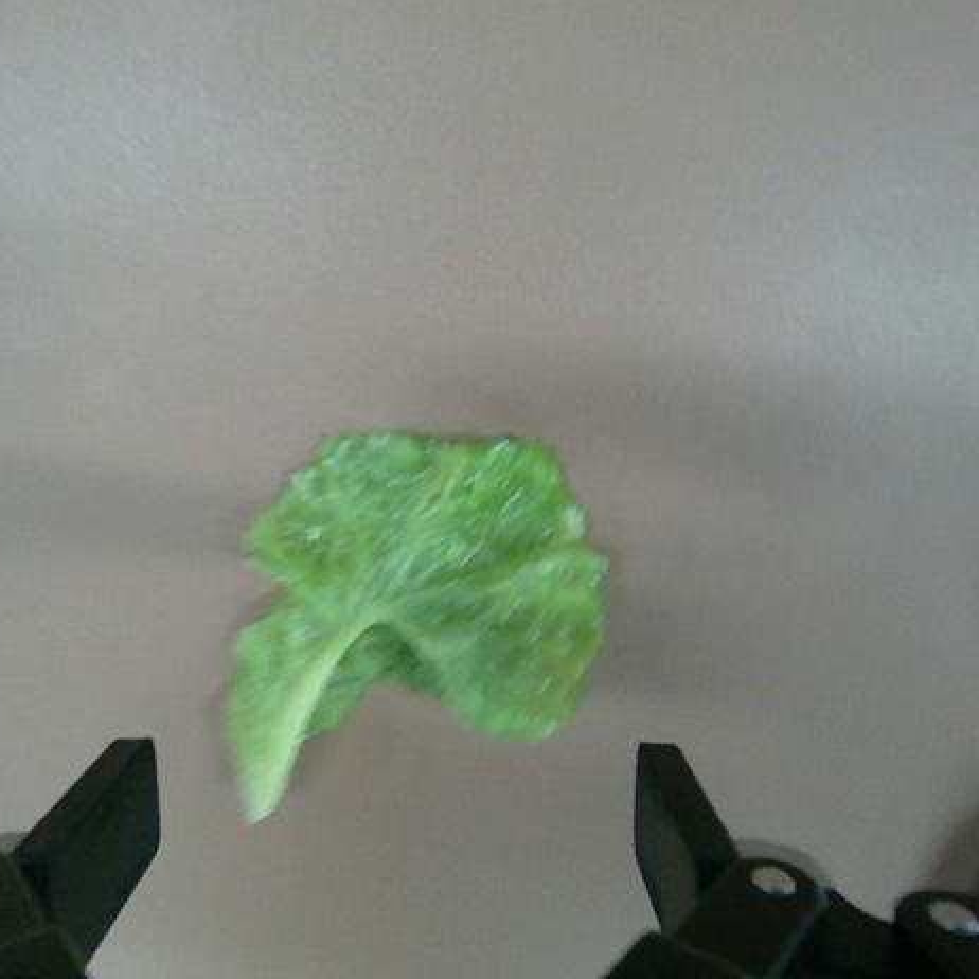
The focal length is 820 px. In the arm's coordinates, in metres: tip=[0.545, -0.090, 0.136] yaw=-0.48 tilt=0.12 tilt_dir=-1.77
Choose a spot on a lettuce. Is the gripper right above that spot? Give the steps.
Lettuce: pixel (433, 566)
Spot straight below the gripper: (405, 580)
Offset right in the image ≈ 0.010 m
Offset up in the image ≈ 0.005 m
Image right, in the arm's axes = (cos(yaw), sin(yaw)) = (cos(-0.48), sin(-0.48)) = (0.887, -0.462)
Image up, in the arm's axes = (-sin(yaw), cos(yaw)) = (0.462, 0.887)
Move = offset right × image right + offset up × image up = 0.010 × (0.887, -0.462) + 0.005 × (0.462, 0.887) = (0.011, 0.000) m
Target = tip + move = (0.545, -0.090) + (0.011, 0.000) = (0.556, -0.090) m
Distance to move = √(0.011² + 0.000²) = 0.011 m
Lined up (within 0.02 m)? 0.011 < 0.02, so yes
